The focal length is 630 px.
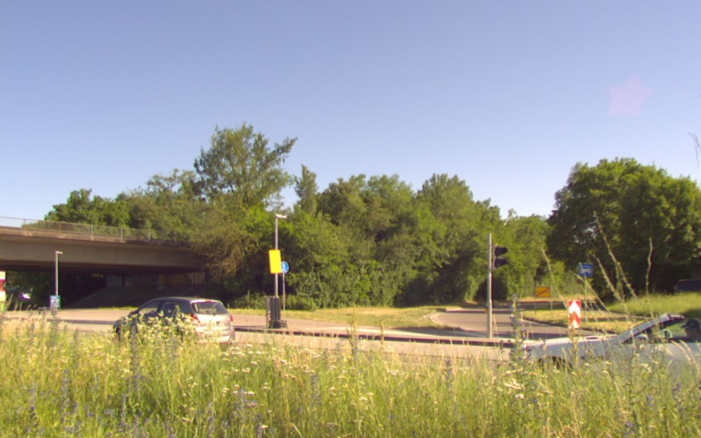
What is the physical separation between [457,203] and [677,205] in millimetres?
27238

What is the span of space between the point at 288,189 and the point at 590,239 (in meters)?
31.5

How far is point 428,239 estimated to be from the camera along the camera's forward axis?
6589 centimetres

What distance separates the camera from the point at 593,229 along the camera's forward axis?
60.3m

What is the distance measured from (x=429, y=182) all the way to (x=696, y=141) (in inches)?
1745

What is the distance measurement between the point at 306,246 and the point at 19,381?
1841 inches

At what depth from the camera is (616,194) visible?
5966cm

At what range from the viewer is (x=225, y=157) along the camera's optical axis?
59102mm

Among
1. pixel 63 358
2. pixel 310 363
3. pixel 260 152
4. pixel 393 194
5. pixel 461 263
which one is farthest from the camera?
pixel 461 263

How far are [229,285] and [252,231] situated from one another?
5.30 meters

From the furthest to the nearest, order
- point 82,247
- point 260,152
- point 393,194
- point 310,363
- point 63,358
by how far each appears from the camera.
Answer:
point 393,194, point 260,152, point 82,247, point 63,358, point 310,363

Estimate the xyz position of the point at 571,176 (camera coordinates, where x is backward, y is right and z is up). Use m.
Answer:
(-71.13, 24.10, 4.47)

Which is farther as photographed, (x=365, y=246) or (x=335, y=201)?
(x=335, y=201)

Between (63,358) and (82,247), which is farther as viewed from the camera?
(82,247)

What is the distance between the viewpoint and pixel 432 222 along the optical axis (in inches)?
2648

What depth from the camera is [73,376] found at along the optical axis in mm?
6877

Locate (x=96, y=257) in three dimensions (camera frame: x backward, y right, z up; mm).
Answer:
(-55292, -22775, -3349)

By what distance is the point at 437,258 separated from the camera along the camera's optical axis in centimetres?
6828

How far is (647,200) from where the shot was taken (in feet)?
160

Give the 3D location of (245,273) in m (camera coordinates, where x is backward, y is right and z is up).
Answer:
(-56.68, -9.55, -4.86)

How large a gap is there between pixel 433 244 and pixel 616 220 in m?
17.5

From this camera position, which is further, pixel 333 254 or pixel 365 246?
pixel 365 246

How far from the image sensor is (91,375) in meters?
6.86
